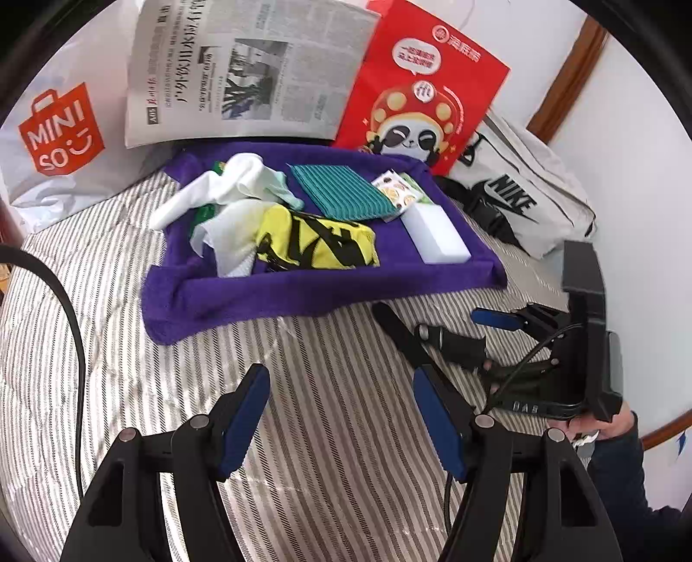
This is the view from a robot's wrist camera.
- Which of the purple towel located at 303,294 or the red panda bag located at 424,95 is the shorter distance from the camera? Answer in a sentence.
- Of the purple towel located at 303,294 and the red panda bag located at 424,95, the lower depth value goes to the purple towel.
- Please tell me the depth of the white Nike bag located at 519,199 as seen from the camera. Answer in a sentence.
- Seen from the camera, the white Nike bag located at 519,199 lies at a depth of 0.366 m.
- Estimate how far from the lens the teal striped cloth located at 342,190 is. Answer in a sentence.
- The camera depth at the teal striped cloth located at 342,190 is 0.273 m.
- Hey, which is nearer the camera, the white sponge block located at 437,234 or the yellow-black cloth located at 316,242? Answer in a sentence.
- Between the white sponge block located at 437,234 and the yellow-black cloth located at 316,242, the lens is nearest to the yellow-black cloth.
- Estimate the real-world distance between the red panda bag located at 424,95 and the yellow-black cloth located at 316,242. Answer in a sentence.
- In the real scene, the red panda bag located at 424,95 and the yellow-black cloth located at 316,242 are separated by 0.283 m, point to point.
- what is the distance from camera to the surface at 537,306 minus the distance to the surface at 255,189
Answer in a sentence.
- The front-to-back separation from the surface at 255,189 back to the surface at 537,306 is 0.030 m.
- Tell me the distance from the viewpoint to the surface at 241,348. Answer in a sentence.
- The image puts the surface at 241,348 at a depth of 0.177 m.
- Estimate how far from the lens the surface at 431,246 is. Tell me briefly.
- The camera depth at the surface at 431,246 is 0.268 m.
